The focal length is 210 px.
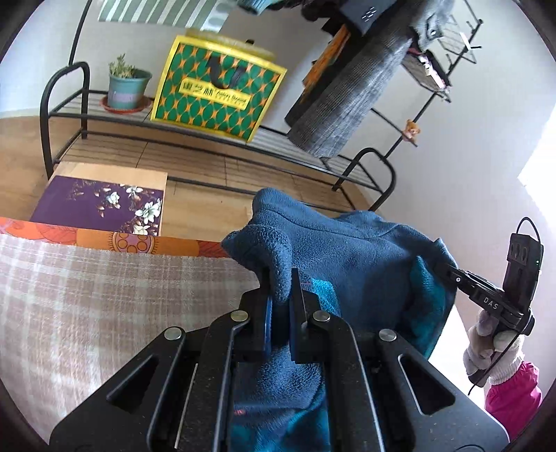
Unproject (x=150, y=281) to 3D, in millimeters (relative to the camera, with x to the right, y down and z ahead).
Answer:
(-136, 61, 192)

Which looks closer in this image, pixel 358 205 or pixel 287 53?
pixel 287 53

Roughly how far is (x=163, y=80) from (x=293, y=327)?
67.7 cm

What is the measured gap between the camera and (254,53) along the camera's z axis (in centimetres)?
52.9

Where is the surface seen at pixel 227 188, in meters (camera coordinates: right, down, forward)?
(-0.224, -0.153, 0.908)

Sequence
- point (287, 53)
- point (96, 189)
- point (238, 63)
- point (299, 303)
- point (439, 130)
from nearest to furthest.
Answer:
point (299, 303) < point (96, 189) < point (238, 63) < point (287, 53) < point (439, 130)

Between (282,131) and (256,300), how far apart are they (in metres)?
1.134

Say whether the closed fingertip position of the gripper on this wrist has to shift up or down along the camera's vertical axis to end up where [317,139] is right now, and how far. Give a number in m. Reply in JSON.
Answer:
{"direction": "up", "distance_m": 0.295}

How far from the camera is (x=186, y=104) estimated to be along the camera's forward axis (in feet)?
1.749

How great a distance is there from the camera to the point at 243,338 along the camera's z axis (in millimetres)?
70

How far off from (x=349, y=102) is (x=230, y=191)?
2.033ft

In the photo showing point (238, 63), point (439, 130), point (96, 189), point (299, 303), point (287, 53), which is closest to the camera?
point (299, 303)

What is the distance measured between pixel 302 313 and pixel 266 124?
3.705 feet

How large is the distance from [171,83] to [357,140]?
1.108m

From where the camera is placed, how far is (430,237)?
105.0 cm

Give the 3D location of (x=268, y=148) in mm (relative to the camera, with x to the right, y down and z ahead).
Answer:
(-41, -299, 825)

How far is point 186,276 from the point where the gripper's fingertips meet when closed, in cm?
13.6

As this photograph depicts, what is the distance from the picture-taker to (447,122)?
94.0 cm

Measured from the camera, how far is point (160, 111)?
518 millimetres

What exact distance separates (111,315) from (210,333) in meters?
0.166

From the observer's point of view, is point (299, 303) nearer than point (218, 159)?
Yes

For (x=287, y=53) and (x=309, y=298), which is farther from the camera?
(x=287, y=53)

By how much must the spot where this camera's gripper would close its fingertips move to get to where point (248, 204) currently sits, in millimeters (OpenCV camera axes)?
(-132, -117, 803)

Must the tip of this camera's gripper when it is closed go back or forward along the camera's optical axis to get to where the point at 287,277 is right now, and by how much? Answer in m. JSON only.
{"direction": "back", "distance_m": 0.030}

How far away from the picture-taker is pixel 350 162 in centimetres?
128.0

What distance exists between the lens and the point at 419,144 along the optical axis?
114.0 cm

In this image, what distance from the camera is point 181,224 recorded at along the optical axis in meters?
0.698
